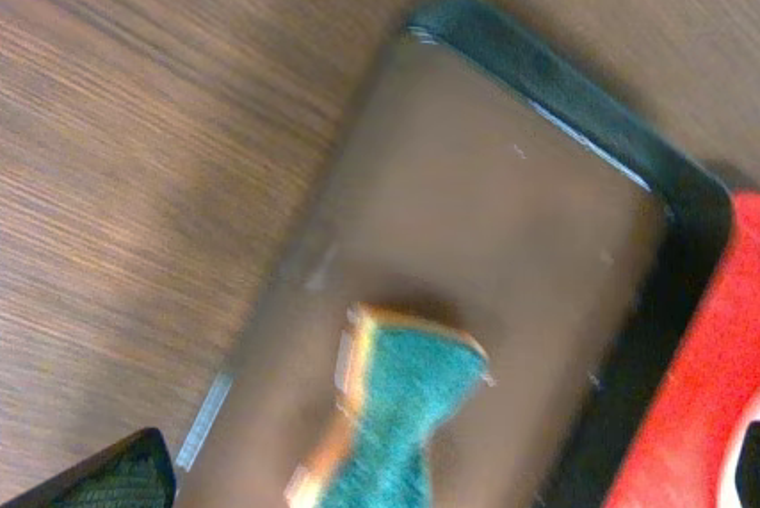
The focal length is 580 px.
In this image, should the gripper shift left or right to narrow the gap between itself and the sponge at (x=360, y=494)?
=> left
Is it true that advancing the gripper 5 centimetres would make its fingertips undershoot the sponge at (x=360, y=494)? (yes/no)
=> Yes.
In the camera frame, which vertical direction should the end effector take to reach the sponge at (x=360, y=494): down or up?
=> down
